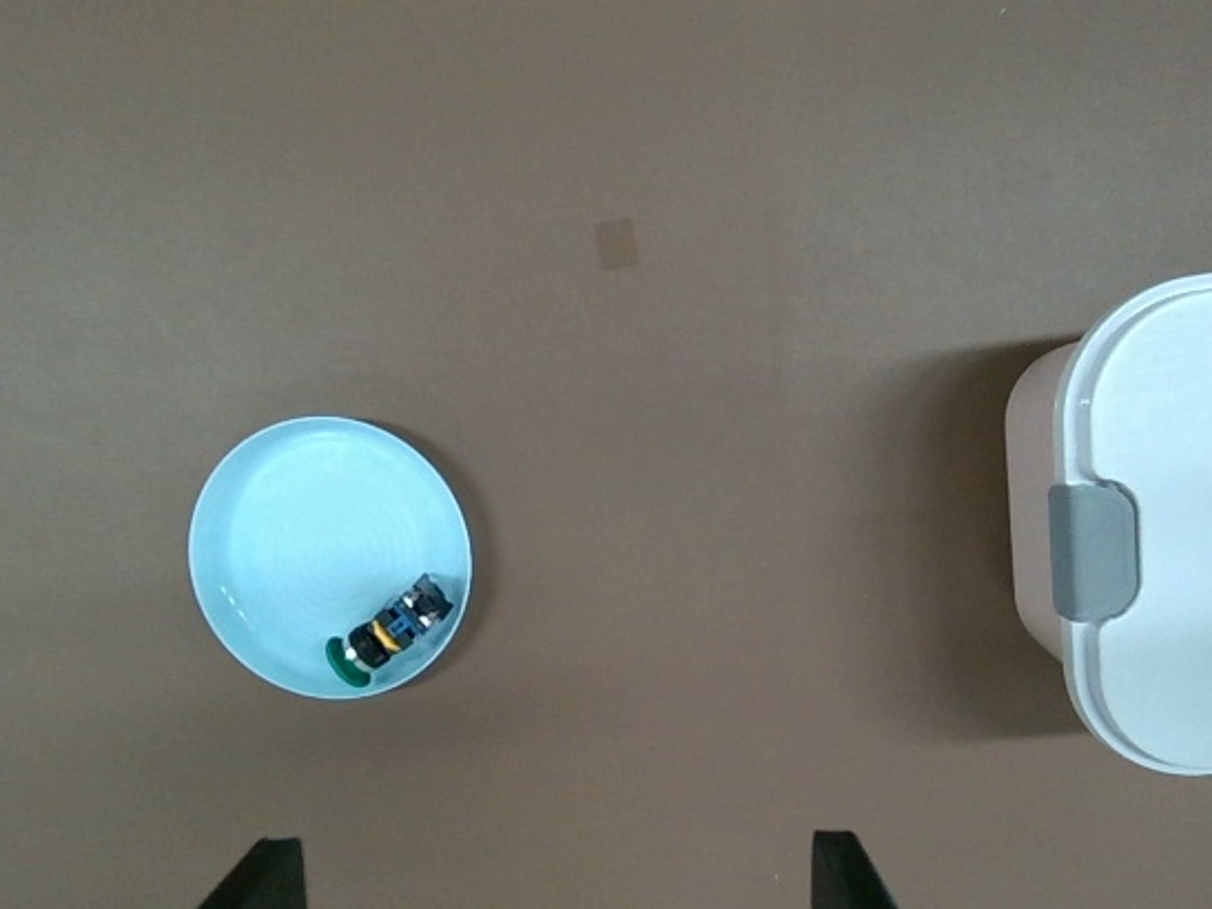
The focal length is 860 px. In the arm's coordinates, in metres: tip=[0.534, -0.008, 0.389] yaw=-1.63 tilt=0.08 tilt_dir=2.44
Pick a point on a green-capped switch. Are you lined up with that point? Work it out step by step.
Green-capped switch: at (391, 635)
Spot straight below the gripper: (633, 529)
Offset right in the image ≈ -0.150 m
Offset up in the image ≈ -0.058 m
Image right, in the arm's axes = (cos(yaw), sin(yaw)) = (cos(-1.63), sin(-1.63)) = (-0.059, -0.998)
Image up, in the arm's axes = (-sin(yaw), cos(yaw)) = (0.998, -0.059)
Move = offset right × image right + offset up × image up = -0.150 × (-0.059, -0.998) + (-0.058) × (0.998, -0.059) = (-0.049, 0.153) m
New position = tip + move = (0.534, -0.008) + (-0.049, 0.153) = (0.485, 0.145) m
Distance to move = √((-0.049)² + 0.153²) = 0.161 m
Lined up (within 0.02 m)? 0.161 ≥ 0.02, so no
